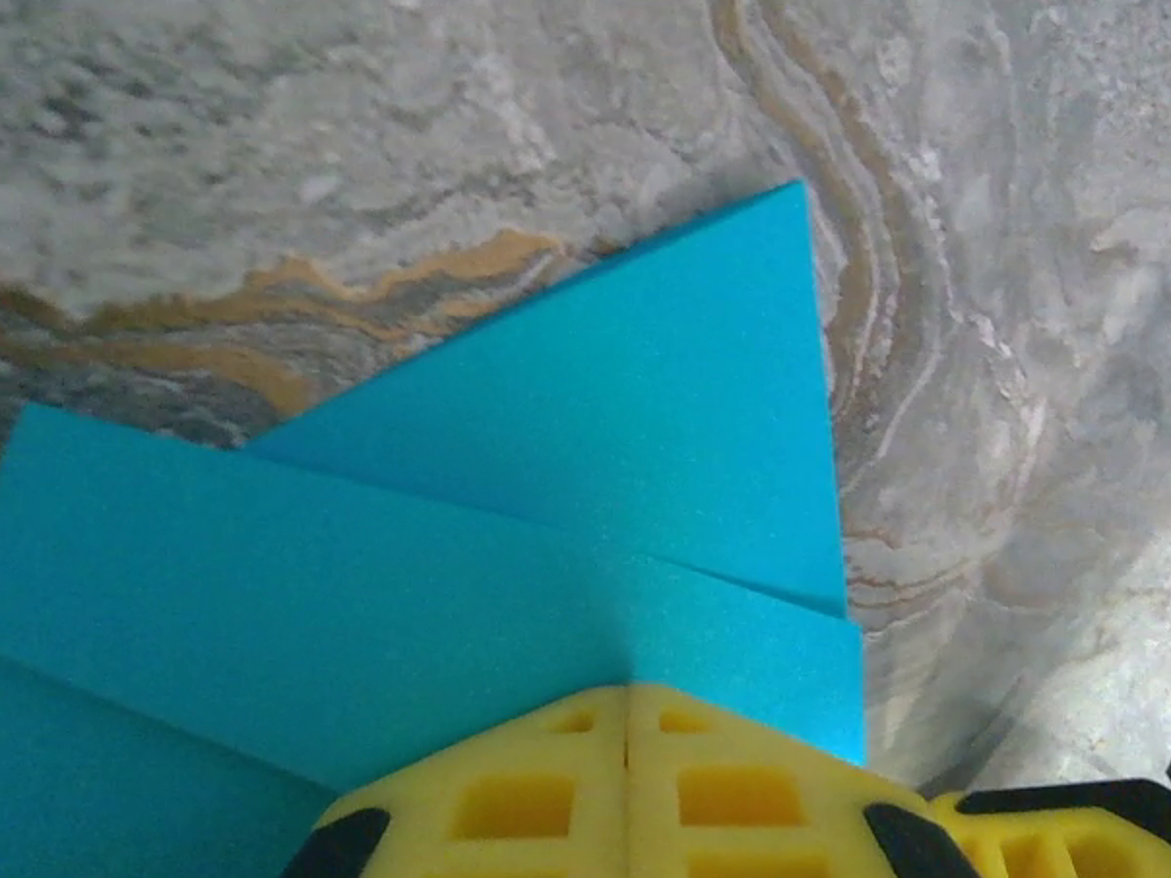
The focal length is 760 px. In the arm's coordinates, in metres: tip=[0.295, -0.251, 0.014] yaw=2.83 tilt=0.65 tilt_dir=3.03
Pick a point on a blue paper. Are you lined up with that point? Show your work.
Blue paper: at (320, 625)
Where the gripper would land if it went straight down: (612, 721)
Gap right in the image: about -0.033 m
Gap up in the image: about 0.028 m
Image right, in the arm's axes = (cos(yaw), sin(yaw)) = (cos(2.83), sin(2.83)) = (-0.952, 0.307)
Image up, in the arm's axes = (-sin(yaw), cos(yaw)) = (-0.307, -0.952)
Move = gap right * image right + gap up * image up = -0.033 * (-0.952, 0.307) + 0.028 * (-0.307, -0.952) = (0.023, -0.037) m
New position = tip + move = (0.295, -0.251) + (0.023, -0.037) = (0.318, -0.288) m
Distance to move = sqrt(0.023^2 + (-0.037)^2) = 0.044 m
Lined up (within 0.02 m)? 0.044 >= 0.02, so no
